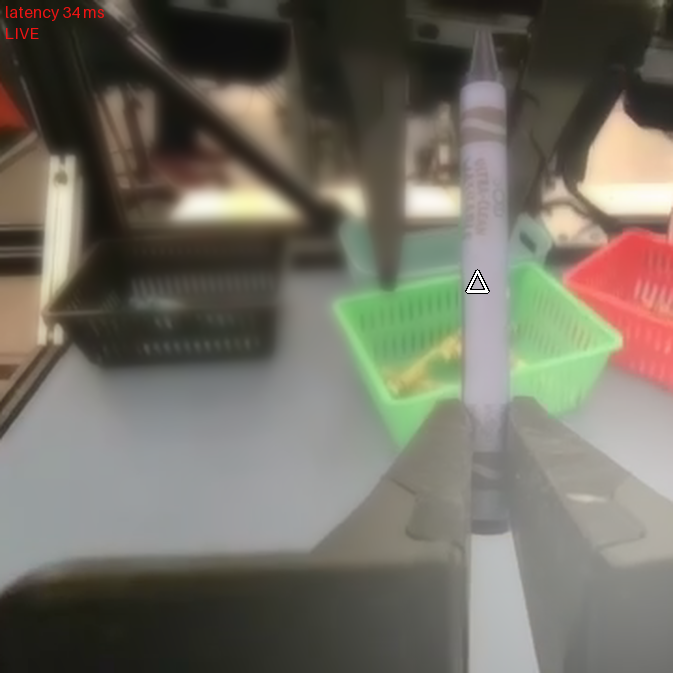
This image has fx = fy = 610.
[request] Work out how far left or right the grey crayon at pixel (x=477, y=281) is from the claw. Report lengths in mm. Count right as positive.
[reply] -2
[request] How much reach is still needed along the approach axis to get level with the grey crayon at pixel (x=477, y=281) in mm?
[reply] 8
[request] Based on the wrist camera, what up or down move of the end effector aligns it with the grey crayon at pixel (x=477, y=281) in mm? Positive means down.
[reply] -26
